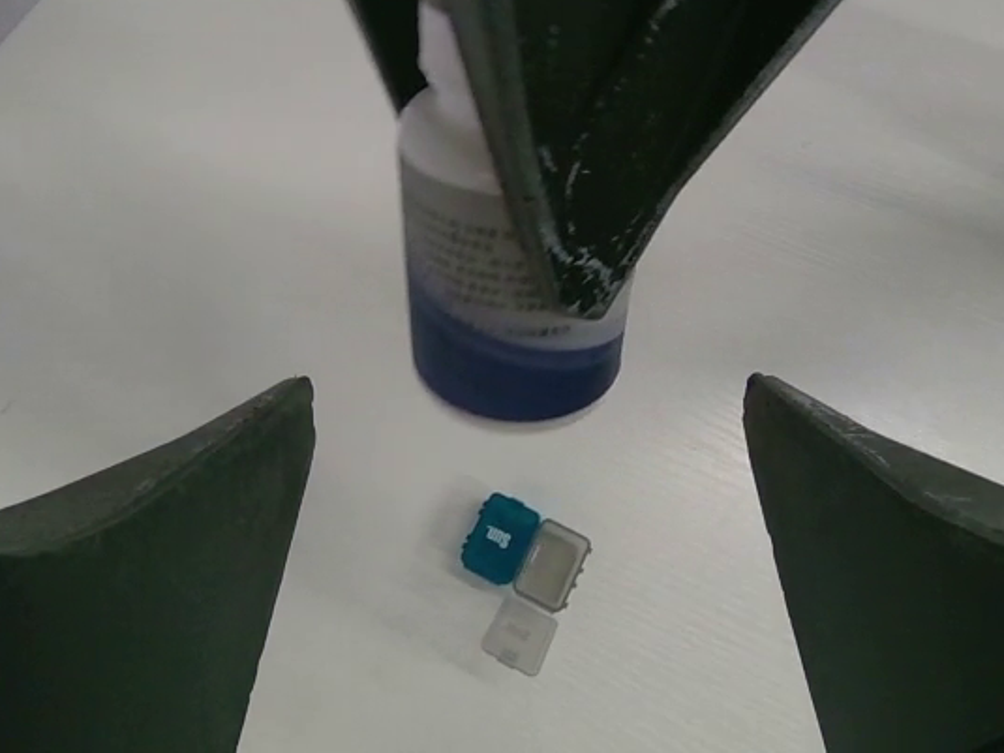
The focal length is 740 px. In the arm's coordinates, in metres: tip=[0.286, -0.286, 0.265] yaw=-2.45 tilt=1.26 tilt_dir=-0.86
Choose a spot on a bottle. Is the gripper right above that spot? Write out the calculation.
Bottle: at (494, 322)
Going straight down, the gripper lands at: (529, 398)
Gap right in the picture ≈ -0.006 m
Gap up in the picture ≈ 0.012 m
Picture right, in the arm's axes = (cos(yaw), sin(yaw)) = (cos(-2.45), sin(-2.45)) = (-0.770, -0.638)
Picture up, in the arm's axes = (-sin(yaw), cos(yaw)) = (0.638, -0.770)
Move = gap right × picture right + gap up × picture up = -0.006 × (-0.770, -0.638) + 0.012 × (0.638, -0.770) = (0.012, -0.005) m
New position = tip + move = (0.286, -0.286) + (0.012, -0.005) = (0.298, -0.291) m
Length of the move = √(0.012² + (-0.005)²) = 0.013 m
Lined up (within 0.02 m)? 0.013 < 0.02, so yes
